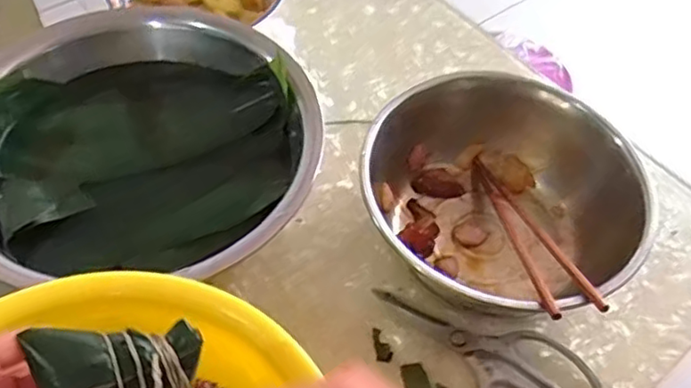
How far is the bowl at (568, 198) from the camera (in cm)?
59.0
